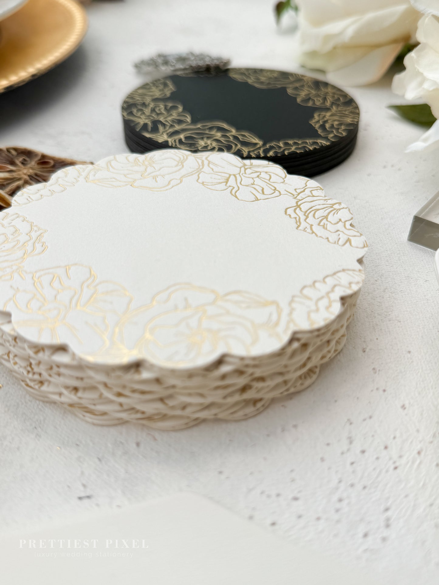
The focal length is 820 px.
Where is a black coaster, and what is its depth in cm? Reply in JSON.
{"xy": [245, 118], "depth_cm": 32.7}
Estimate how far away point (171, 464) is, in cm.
23.5
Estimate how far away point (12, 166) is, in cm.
29.3
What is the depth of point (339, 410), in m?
0.24
